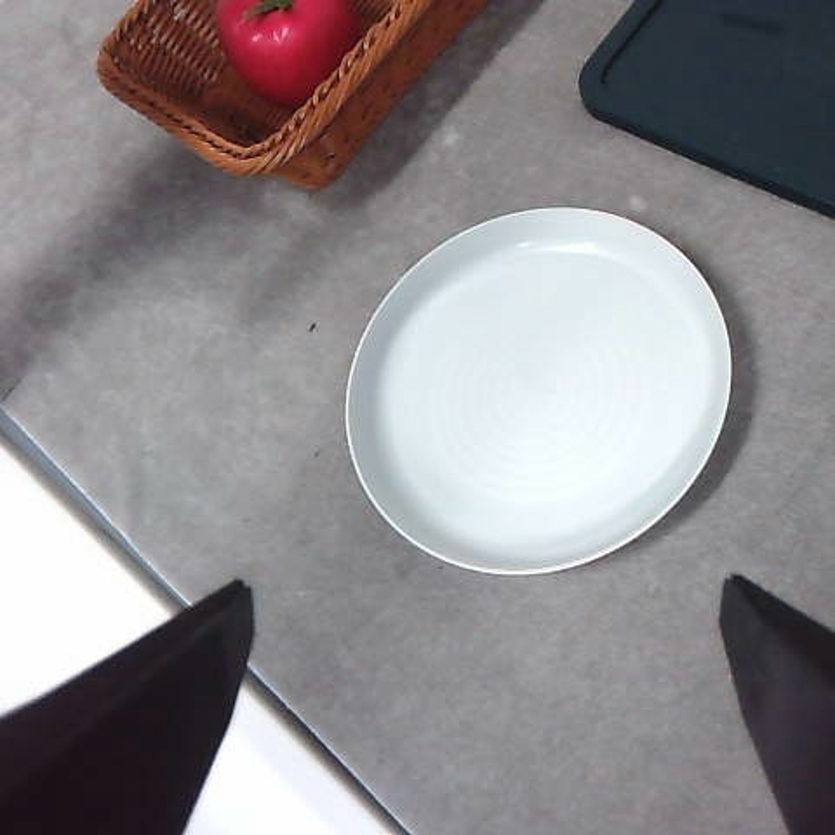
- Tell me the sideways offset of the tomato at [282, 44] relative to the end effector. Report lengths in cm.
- left by 11.5 centimetres
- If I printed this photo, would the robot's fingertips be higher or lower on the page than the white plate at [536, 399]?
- lower
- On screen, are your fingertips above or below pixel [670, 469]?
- below
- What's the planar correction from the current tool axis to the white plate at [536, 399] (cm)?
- right by 2.4 centimetres and down by 5.8 centimetres
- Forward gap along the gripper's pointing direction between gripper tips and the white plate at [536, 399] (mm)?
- 251 millimetres
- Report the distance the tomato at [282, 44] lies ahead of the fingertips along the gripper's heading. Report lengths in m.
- 0.387 metres
